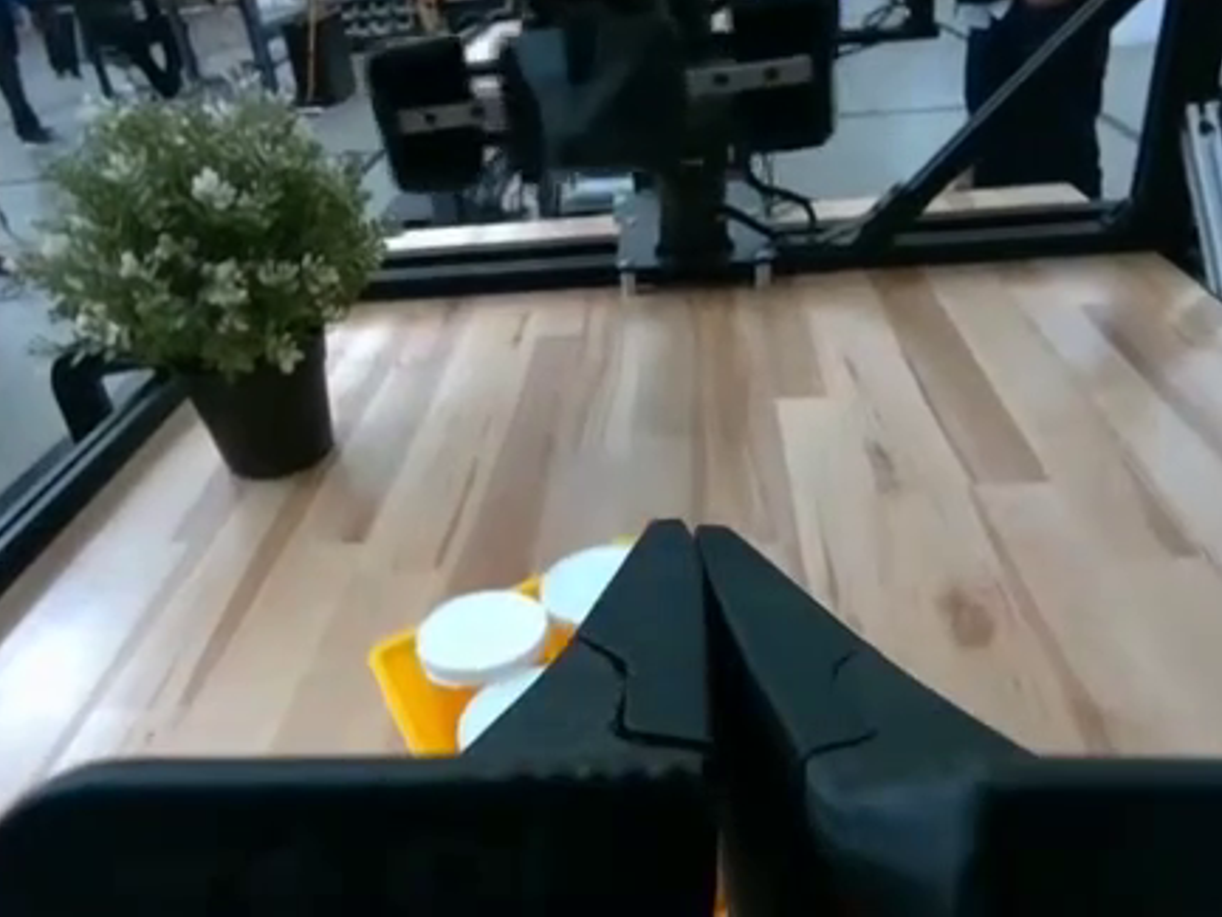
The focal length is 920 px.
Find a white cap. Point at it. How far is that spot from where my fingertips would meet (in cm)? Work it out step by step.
Where the fingertips would meet: at (703, 576), depth ≈ 11.0 cm
White cap: at (484, 633), depth ≈ 30.2 cm
Forward = object depth − fingertip depth = 30.2 − 11.0 = 19.2 cm
Right of the fingertips ≈ -5.4 cm
Down from the fingertips ≈ 5.2 cm
Total distance = √(forward² + right² + down²) = √(19.2² + (-5.4)² + 5.2²) = 20.6 cm
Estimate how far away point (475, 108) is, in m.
0.38
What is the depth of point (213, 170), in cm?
41.7
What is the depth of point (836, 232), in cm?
71.9
